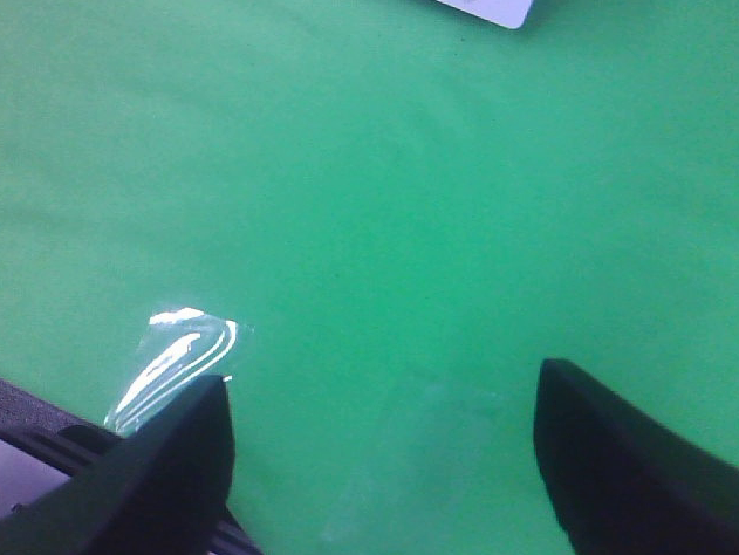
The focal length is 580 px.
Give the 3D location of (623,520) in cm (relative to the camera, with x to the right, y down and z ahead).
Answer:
(3.8, 3.6, 8.9)

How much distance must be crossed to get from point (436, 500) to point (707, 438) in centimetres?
15.5

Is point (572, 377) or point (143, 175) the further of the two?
point (143, 175)

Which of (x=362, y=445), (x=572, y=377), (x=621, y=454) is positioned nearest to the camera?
(x=621, y=454)

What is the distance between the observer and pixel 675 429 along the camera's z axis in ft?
1.090

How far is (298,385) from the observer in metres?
0.333

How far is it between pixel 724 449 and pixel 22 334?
0.397 metres

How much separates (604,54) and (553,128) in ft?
0.203

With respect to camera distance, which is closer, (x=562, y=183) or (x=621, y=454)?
(x=621, y=454)

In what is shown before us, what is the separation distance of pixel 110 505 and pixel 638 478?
7.4cm

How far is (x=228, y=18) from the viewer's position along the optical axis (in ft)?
1.222

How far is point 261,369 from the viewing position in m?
0.335

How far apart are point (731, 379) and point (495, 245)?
0.151m

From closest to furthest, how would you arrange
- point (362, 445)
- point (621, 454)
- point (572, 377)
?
point (621, 454)
point (572, 377)
point (362, 445)

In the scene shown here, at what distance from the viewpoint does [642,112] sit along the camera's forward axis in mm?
365

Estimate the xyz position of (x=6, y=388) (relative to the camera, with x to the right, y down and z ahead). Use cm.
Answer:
(-20.2, 6.1, 33.1)

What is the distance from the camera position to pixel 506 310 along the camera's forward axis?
0.342 meters

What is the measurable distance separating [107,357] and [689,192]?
0.356 m

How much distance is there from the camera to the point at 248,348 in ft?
1.103

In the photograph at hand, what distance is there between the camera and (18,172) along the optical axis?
1.158 feet

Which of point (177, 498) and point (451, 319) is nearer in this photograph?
point (177, 498)

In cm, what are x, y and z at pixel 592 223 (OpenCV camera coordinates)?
(13.3, -3.3, 35.2)

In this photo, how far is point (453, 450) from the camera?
1.076 feet
